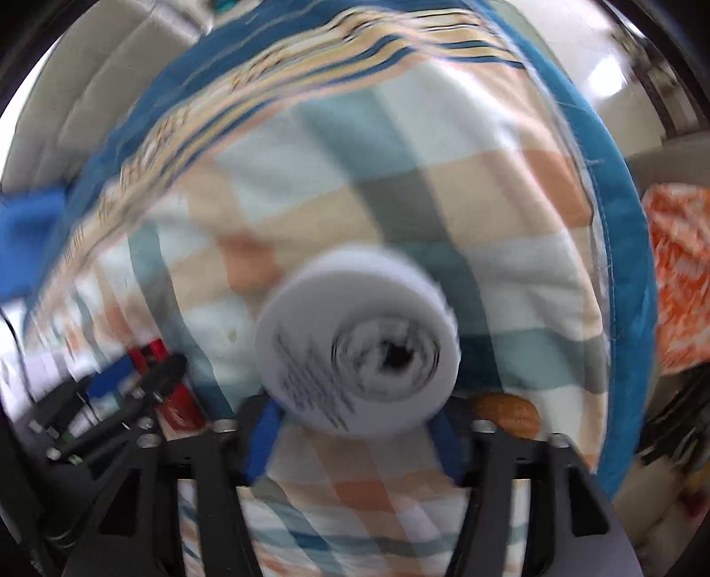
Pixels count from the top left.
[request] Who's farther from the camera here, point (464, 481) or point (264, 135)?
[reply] Point (264, 135)
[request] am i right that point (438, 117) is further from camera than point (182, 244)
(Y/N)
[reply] N
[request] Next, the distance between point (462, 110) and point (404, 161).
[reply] 0.030 m
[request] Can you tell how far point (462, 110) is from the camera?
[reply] 0.072 m
